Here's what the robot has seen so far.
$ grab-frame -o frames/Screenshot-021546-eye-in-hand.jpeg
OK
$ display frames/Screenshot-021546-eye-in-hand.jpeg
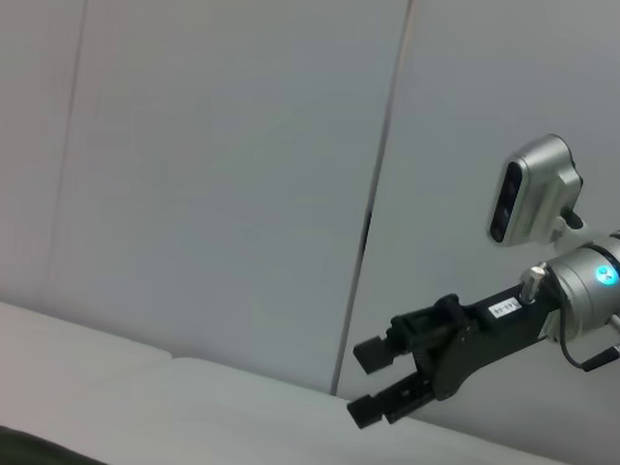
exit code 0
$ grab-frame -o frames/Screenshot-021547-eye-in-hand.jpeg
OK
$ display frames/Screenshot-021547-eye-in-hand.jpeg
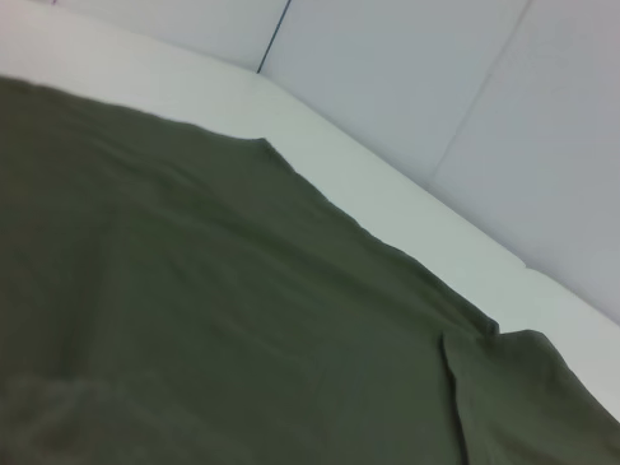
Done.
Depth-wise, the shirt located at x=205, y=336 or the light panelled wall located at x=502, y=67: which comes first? the shirt
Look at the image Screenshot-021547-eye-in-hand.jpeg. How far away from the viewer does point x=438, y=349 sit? about 553 mm
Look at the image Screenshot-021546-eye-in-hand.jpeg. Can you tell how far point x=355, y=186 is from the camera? about 834 mm
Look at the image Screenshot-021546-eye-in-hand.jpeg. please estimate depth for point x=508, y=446 about 789 mm
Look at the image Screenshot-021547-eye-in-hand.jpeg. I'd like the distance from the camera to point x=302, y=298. about 524 mm
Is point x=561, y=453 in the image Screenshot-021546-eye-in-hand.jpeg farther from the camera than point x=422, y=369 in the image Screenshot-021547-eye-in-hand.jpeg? yes
